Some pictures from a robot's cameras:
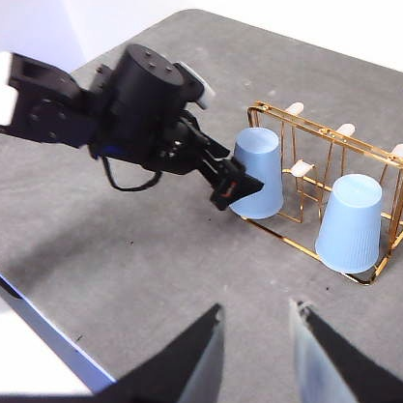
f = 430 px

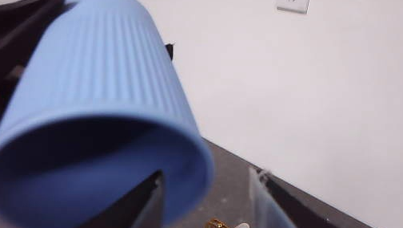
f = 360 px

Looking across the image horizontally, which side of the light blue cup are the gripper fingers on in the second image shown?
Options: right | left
right
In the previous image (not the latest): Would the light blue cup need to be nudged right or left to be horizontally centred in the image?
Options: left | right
left
